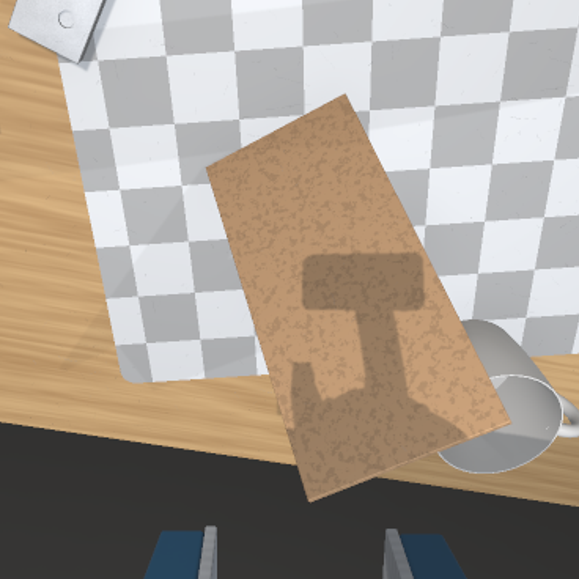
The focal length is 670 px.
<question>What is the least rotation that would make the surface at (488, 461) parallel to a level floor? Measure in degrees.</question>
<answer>89</answer>
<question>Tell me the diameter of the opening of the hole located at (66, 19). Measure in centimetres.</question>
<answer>1.0</answer>
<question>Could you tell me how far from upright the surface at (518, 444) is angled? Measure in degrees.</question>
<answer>2</answer>
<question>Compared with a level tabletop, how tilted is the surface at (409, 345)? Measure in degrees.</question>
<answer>61</answer>
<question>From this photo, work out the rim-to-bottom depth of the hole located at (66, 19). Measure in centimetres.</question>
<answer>0.3</answer>
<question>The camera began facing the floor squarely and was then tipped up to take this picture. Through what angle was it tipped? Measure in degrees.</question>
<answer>30</answer>
